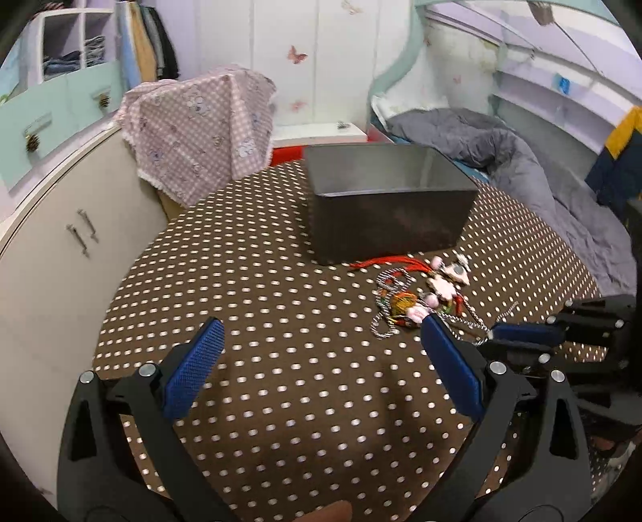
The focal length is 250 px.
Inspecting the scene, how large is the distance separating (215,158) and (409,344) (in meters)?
0.930

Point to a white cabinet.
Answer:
(44, 249)

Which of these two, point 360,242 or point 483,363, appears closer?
point 483,363

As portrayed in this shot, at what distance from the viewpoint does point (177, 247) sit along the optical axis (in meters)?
0.216

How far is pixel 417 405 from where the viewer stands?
0.396ft

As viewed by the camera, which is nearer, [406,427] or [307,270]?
[406,427]

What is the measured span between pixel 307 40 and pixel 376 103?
0.619 metres

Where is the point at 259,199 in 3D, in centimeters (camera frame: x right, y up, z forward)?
(-7.3, 5.6, 27.4)

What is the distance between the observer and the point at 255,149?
2.723ft

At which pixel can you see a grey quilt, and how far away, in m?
(522, 169), 0.663 m

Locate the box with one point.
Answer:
[385,213]

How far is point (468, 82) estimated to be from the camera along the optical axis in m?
1.381

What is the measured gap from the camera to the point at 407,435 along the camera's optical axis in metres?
0.107

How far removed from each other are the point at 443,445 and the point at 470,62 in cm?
222.3

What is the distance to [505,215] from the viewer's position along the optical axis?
0.876 feet

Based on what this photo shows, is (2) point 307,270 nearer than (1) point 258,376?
No

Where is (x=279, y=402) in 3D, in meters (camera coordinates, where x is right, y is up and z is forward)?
(-0.026, -0.091, 0.124)

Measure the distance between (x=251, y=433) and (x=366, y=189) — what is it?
0.172 meters

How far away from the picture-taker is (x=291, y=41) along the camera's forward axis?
110.7 cm

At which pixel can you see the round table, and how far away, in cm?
(261, 281), 19.1 cm

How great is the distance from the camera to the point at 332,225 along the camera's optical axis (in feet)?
0.581
